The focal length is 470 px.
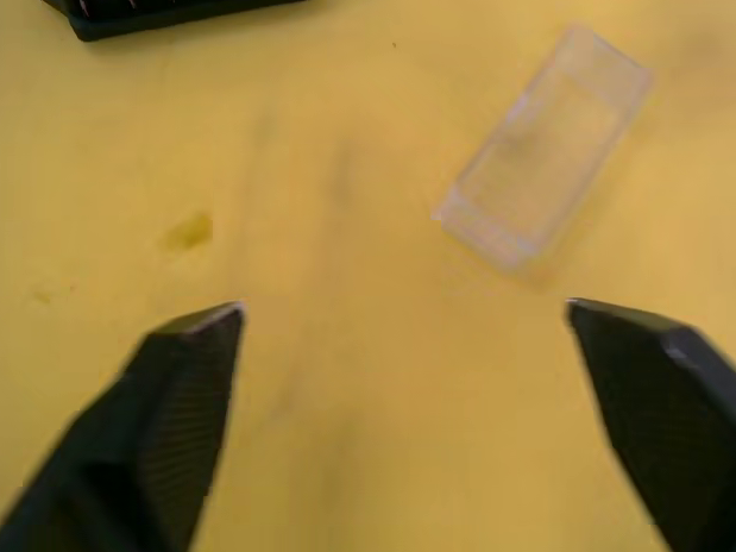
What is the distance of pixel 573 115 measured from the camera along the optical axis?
18.7 cm

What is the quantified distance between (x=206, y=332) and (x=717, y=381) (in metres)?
0.078

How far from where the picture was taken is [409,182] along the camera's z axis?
0.169 m

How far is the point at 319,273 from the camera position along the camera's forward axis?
0.506 ft

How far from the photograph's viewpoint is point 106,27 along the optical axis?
0.162 meters

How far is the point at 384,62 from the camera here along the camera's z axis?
0.600 feet

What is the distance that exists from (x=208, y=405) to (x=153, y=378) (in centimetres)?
1.5

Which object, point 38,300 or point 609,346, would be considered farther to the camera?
point 38,300

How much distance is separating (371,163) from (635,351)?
11.5cm

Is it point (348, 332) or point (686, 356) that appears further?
point (348, 332)

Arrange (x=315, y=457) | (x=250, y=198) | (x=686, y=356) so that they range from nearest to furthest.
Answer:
(x=686, y=356)
(x=315, y=457)
(x=250, y=198)

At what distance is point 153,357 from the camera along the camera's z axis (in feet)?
0.228

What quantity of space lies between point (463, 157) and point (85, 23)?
0.142 meters

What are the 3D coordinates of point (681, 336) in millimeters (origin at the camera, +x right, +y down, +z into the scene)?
(49, 9, 73)

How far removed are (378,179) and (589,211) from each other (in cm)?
8.0

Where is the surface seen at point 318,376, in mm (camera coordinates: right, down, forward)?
(-15, 30, 139)

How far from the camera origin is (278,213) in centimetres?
15.9

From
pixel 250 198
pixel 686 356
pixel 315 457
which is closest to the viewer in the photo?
pixel 686 356

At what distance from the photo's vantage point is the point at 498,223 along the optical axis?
16.8 cm

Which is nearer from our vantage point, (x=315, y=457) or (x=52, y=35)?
(x=315, y=457)

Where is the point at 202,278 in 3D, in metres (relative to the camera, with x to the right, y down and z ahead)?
(-0.053, 0.001, 0.149)

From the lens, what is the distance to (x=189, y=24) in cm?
17.5

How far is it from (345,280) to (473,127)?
80 mm
